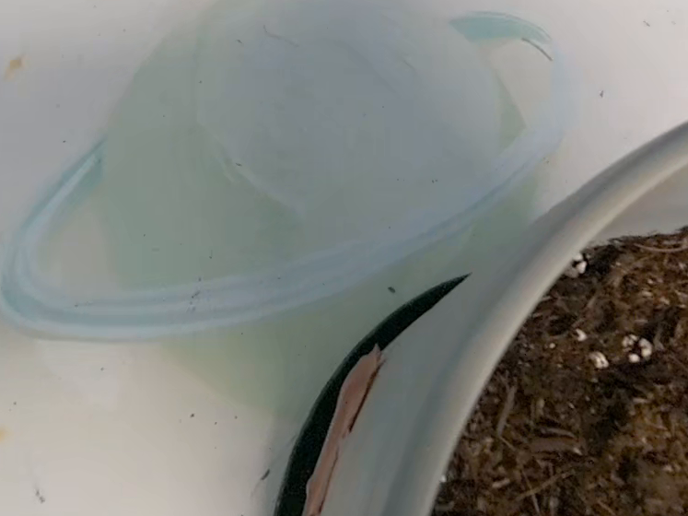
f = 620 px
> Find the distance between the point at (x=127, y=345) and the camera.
9.6 inches.
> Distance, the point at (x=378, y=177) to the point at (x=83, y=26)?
5.7 inches.
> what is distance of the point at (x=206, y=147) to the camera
10.5 inches.
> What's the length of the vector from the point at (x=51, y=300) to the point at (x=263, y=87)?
4.8 inches.
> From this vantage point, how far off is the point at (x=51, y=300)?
9.5 inches.
